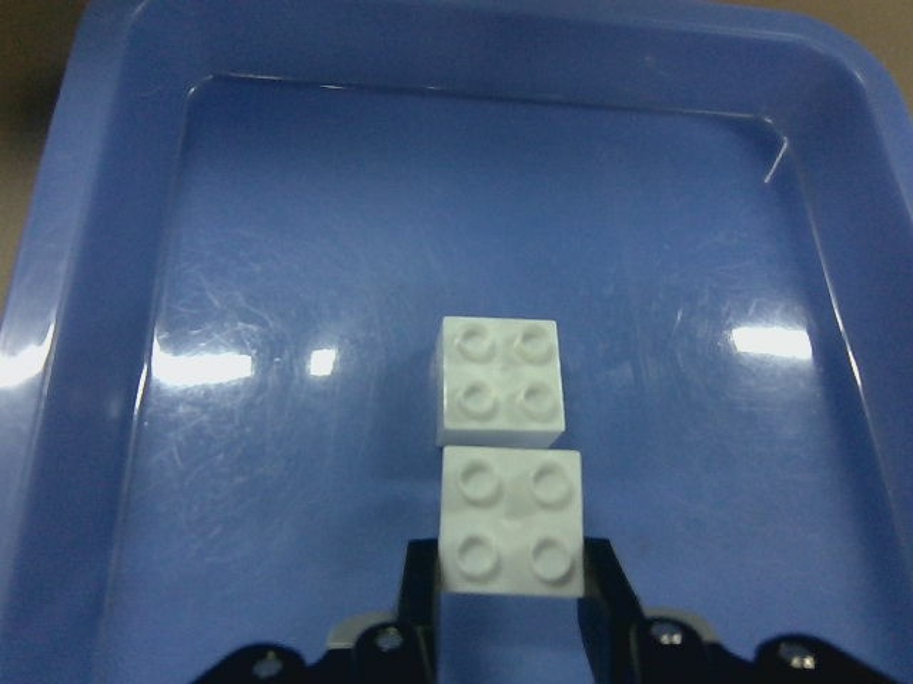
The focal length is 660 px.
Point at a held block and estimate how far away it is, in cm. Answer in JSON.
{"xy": [511, 523], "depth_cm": 14.6}
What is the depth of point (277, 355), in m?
0.190
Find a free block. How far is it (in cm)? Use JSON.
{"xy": [498, 376], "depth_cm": 17.6}
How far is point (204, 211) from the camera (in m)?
0.205
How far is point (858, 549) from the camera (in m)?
0.191
